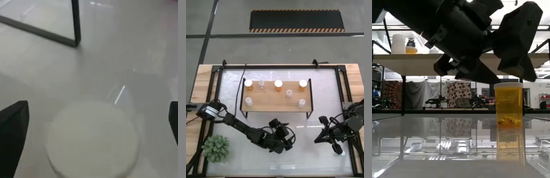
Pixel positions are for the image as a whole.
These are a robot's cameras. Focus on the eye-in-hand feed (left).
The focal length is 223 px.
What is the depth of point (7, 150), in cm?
8.2
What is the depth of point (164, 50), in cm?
24.2
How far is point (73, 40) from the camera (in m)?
0.258
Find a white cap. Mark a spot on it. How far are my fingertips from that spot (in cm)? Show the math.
Where the fingertips would meet: pixel (100, 110), depth ≈ 11.0 cm
White cap: pixel (92, 142), depth ≈ 10.5 cm
Forward = object depth - fingertip depth = 10.5 - 11.0 = -0.5 cm
Right of the fingertips ≈ -0.4 cm
Down from the fingertips ≈ 1.4 cm
Distance = sqrt(forward^2 + right^2 + down^2) = sqrt((-0.5)^2 + (-0.4)^2 + 1.4^2) = 1.5 cm
